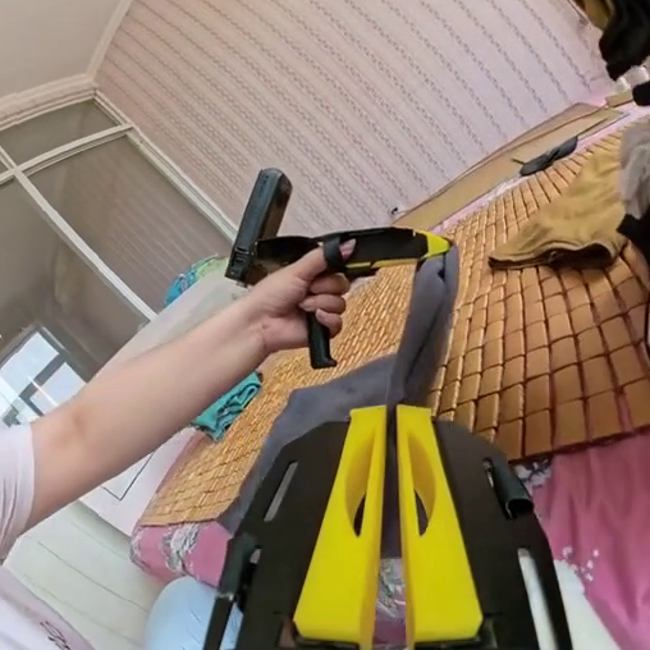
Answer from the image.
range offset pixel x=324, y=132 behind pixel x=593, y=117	1.03 m.
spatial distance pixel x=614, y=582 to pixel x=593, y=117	1.22 m.
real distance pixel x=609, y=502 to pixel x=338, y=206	2.07 m.
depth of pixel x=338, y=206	2.05 m.
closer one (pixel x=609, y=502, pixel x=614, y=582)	Pixel x=614, y=582.
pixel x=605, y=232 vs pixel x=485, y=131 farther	Pixel x=485, y=131.
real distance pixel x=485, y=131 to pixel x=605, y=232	1.57 m.
